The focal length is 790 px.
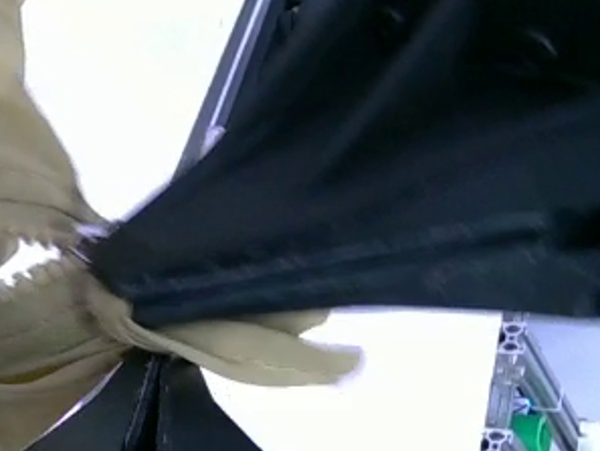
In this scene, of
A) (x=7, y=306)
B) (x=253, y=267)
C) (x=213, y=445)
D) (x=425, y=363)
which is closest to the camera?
(x=213, y=445)

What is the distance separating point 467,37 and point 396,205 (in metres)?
0.041

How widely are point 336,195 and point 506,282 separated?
0.028 metres

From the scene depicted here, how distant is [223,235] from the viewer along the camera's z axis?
12.1 centimetres

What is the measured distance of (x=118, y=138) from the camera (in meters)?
0.381

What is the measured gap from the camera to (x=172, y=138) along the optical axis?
41.6 cm

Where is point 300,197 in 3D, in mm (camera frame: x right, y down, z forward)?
(0, -4, 125)

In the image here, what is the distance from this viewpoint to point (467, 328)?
80.7 cm

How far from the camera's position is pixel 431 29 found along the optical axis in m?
0.135

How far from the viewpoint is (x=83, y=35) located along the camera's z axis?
36.3cm

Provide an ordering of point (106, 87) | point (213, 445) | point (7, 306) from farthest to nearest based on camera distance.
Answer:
point (106, 87)
point (7, 306)
point (213, 445)

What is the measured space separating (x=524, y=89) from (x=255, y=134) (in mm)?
45

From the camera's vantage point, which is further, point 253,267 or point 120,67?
point 120,67

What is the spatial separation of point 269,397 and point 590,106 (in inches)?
15.97

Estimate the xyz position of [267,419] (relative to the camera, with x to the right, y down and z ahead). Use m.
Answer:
(-0.021, 0.120, 0.488)

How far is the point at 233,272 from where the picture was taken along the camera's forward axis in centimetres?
11.9

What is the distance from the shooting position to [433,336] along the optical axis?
0.727 m

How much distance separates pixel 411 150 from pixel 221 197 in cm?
3.1

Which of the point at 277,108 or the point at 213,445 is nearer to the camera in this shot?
the point at 213,445

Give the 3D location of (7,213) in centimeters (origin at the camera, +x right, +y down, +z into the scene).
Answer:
(-5.3, -0.2, 13.9)

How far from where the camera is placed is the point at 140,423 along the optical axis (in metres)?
0.098

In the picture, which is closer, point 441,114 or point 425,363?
point 441,114
